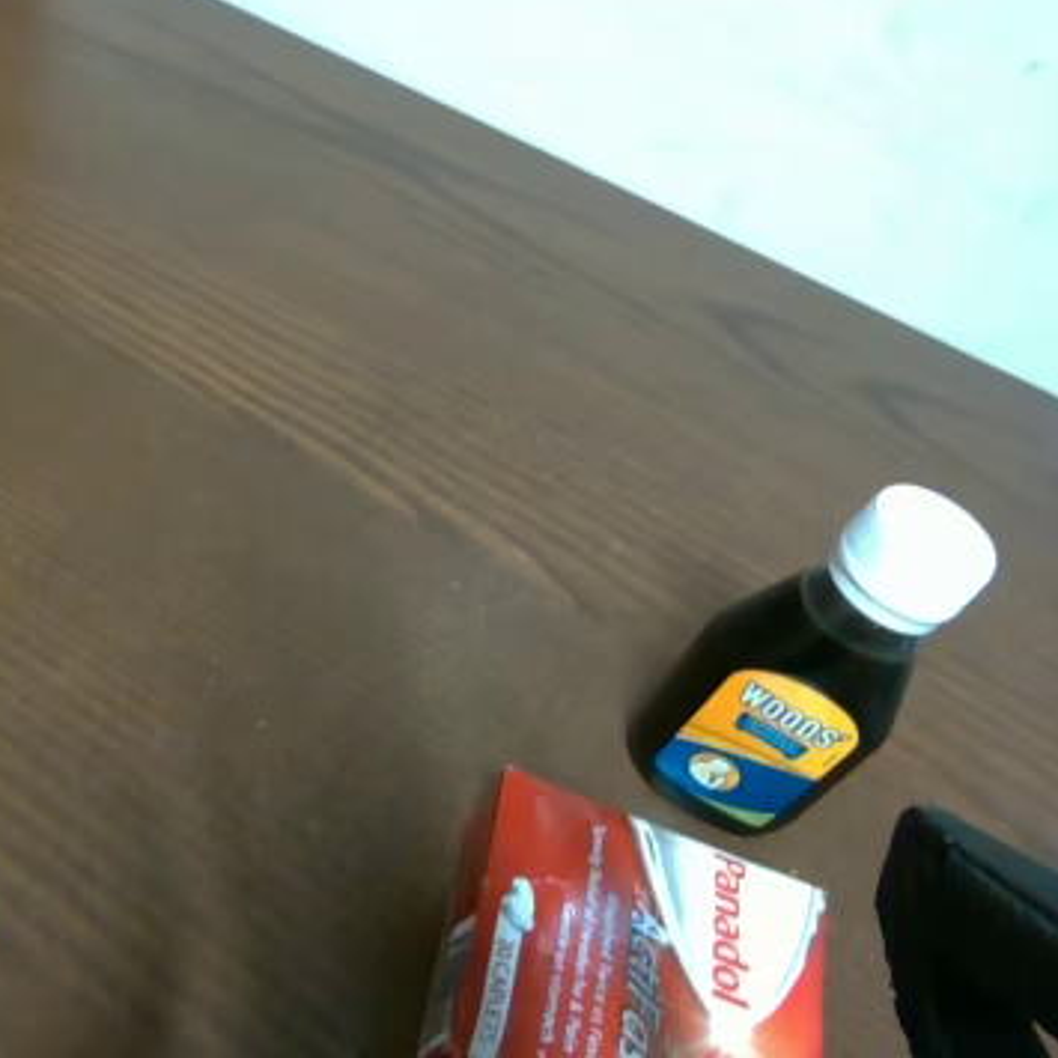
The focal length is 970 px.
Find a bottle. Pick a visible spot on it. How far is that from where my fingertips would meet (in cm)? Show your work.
Where the fingertips would meet: pixel (392, 866), depth: about 9.5 cm
Bottle: pixel (767, 716), depth: about 24.8 cm
Ahead = object depth - fingertip depth = 24.8 - 9.5 = 15.3 cm
Right of the fingertips: about 9.5 cm
Down from the fingertips: about 1.6 cm
Straight-line distance = sqrt(ahead^2 + right^2 + down^2) = sqrt(15.3^2 + 9.5^2 + 1.6^2) = 18.1 cm
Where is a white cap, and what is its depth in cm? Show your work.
Pixel: (913, 561)
Edge pixels: (862, 511), (961, 610)
Size in pixels = sqrt((961 - 862)^2 + (610 - 511)^2) = 140 px
Real size: about 3.1 cm
Depth = focal length * real size / size in pixels = 970 * 3.1 / 140 = 21.5 cm
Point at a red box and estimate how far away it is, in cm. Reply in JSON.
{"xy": [636, 943], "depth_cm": 21.4}
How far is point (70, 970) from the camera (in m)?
0.212
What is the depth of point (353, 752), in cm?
26.8
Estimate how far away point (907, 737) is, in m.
0.330
